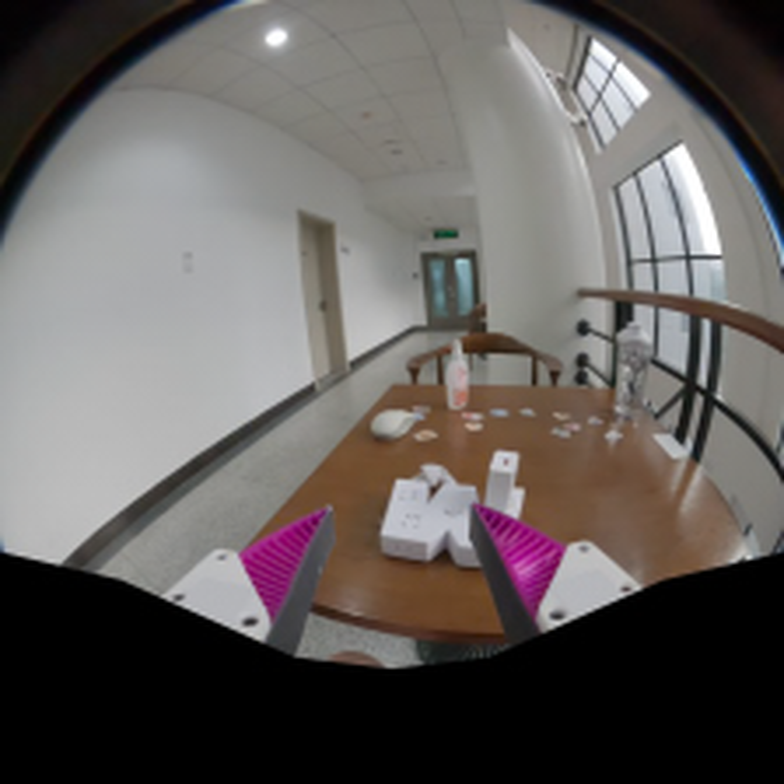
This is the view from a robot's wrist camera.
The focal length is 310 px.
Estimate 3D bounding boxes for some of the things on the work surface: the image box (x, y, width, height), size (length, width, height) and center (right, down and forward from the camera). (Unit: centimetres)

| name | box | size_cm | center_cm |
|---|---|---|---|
| white box | [382, 480, 66, 80] | [9.8, 6.4, 3.4] | [2.9, 14.8, 32.1] |

